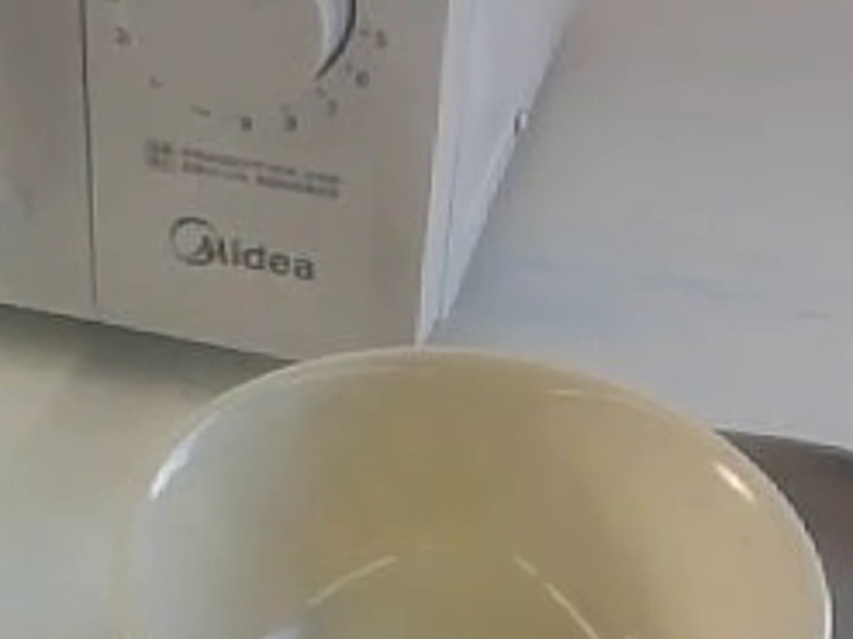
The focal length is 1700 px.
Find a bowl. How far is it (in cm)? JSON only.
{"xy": [443, 540], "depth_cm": 36.7}
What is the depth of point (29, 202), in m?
0.40
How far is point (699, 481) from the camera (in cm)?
34.1
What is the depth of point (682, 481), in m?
0.34
